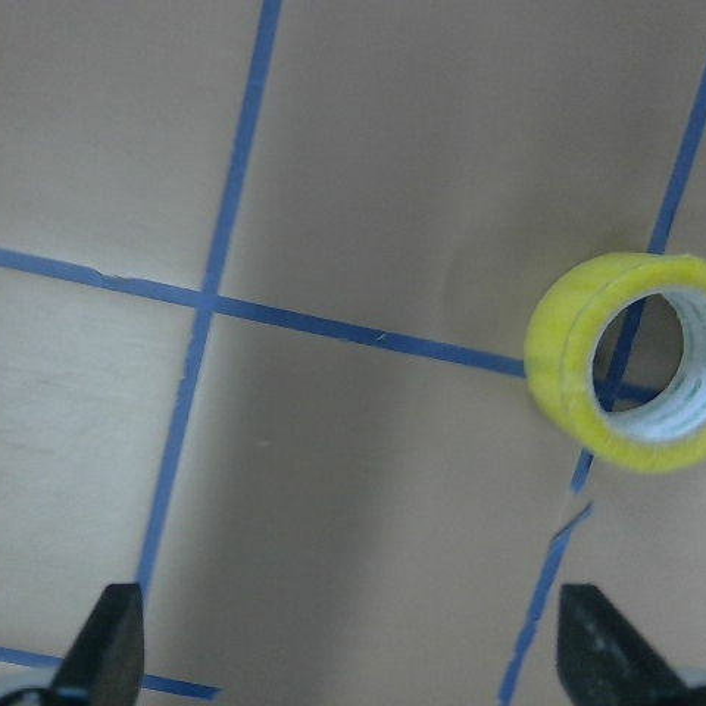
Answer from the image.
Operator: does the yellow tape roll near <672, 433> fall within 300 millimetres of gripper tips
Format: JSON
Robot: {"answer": true}
